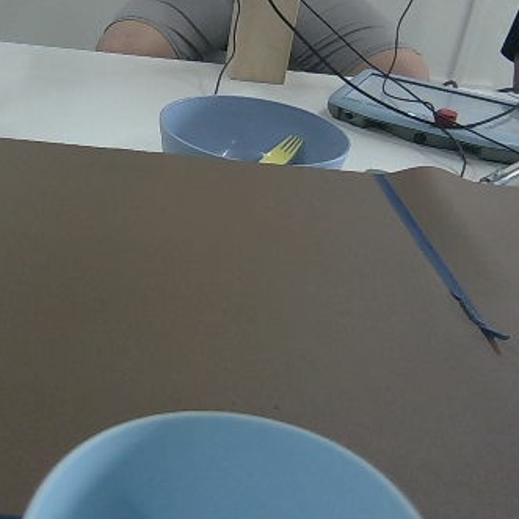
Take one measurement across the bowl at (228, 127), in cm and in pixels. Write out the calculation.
True size ≈ 19.6 cm
Opposite edges: (160, 121), (347, 137)
Size in the image = √((347 − 160)² + (137 − 121)²) = 188 px
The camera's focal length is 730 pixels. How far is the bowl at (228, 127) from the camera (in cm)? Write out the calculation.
Depth = focal length × true size / size in the image = 730 × 19.6 / 188 = 76.1 cm
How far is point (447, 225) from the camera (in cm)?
57.9
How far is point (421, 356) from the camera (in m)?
0.422
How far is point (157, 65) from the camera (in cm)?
125.3
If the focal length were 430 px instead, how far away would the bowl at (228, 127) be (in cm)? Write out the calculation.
Depth = focal length × true size / size in the image = 430 × 19.6 / 188 = 44.8 cm
